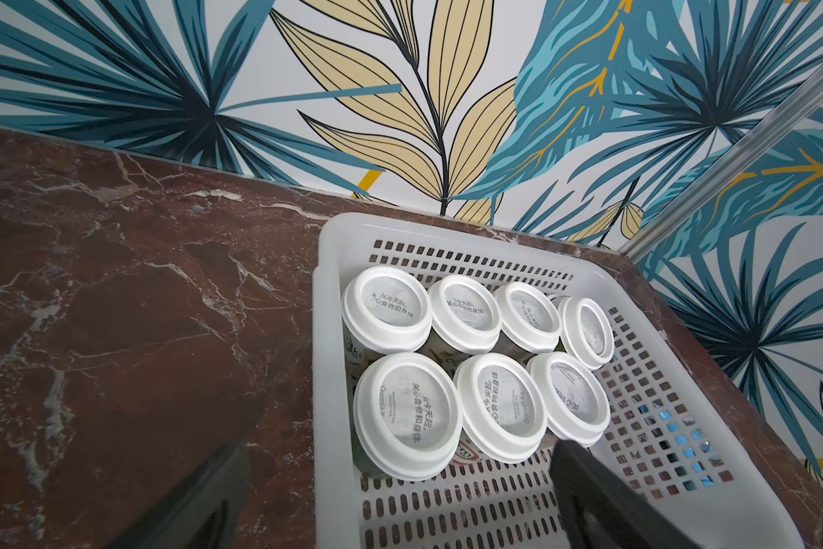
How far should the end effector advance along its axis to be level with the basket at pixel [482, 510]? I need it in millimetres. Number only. 85
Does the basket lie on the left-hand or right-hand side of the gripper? right
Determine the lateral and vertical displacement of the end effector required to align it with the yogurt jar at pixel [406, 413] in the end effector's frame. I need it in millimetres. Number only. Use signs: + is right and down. [5, 79]
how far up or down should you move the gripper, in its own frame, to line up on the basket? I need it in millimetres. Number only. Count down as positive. 187
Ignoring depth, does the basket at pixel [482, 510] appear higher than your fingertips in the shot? no
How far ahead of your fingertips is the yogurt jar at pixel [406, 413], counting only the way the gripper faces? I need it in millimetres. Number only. 82
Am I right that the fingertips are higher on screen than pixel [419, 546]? yes
